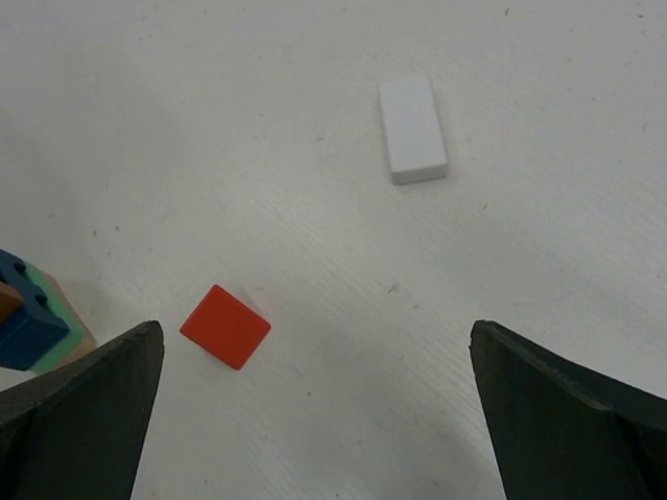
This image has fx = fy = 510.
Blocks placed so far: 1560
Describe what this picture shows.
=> Two dark gripper fingers reach over a scuffed white surface holding a red block, a white rectangular block and a group of colored blocks at the left edge.
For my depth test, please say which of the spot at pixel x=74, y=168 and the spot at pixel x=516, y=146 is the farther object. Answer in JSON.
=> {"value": "spot at pixel x=74, y=168"}
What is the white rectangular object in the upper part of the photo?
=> It looks like a plain white block.
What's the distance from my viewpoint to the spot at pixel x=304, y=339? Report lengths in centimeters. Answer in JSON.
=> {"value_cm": 26.1}
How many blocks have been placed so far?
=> 1560 blocks
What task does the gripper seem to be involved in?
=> Picking up or stacking blocks
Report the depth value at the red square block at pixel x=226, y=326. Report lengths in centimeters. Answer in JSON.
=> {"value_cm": 25.7}
